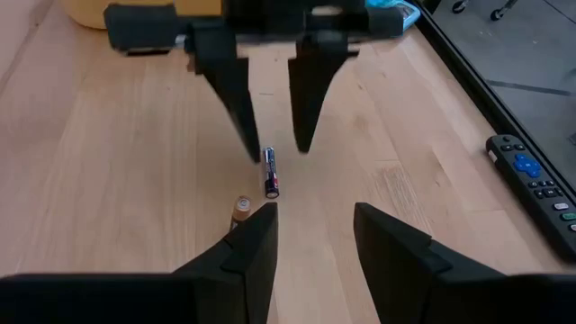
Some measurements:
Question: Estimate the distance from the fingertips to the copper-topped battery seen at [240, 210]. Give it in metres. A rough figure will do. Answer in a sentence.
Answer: I'd put it at 0.07 m.

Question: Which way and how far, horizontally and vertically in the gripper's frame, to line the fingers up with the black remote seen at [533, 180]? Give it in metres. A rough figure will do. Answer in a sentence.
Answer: Go 0.22 m to the right and 0.06 m down.

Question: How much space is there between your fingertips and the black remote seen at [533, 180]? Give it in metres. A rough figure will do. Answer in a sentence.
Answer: It measures 0.28 m.

